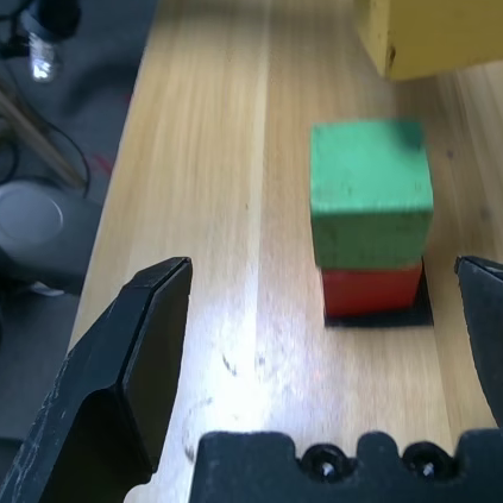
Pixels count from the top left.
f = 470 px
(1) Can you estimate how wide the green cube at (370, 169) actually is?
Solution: 3.8 cm
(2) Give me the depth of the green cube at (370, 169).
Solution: 15.3 cm
